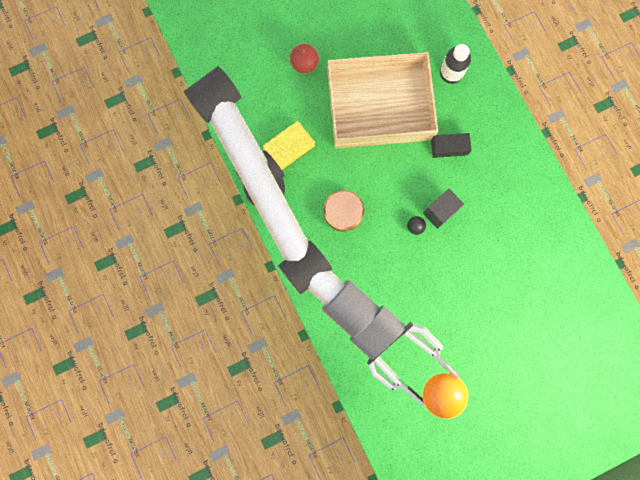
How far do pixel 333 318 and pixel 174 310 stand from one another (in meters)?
1.008

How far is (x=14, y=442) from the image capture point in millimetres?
1989

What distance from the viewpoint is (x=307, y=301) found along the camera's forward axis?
1.411m

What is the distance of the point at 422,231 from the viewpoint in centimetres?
140.8

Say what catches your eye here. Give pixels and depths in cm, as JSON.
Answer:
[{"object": "block", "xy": [443, 208], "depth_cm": 137.7}, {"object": "ball", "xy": [416, 225], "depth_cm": 139.9}]

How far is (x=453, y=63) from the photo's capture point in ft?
4.634

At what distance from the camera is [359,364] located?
1.390 m

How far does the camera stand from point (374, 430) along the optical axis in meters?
1.369

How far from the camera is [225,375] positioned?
2.025 metres

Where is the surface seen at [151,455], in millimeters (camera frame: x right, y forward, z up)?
(-495, 1986, -633)

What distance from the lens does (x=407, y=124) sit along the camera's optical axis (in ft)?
4.833

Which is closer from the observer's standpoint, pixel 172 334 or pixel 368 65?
pixel 368 65

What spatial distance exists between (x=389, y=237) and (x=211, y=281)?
809 mm

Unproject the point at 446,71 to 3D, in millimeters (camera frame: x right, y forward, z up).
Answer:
(272, 1451, 362)

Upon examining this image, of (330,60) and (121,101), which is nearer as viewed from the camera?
(330,60)

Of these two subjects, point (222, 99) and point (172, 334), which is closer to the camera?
point (222, 99)

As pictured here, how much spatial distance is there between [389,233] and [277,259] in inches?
9.60

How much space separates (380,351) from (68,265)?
1.265 meters
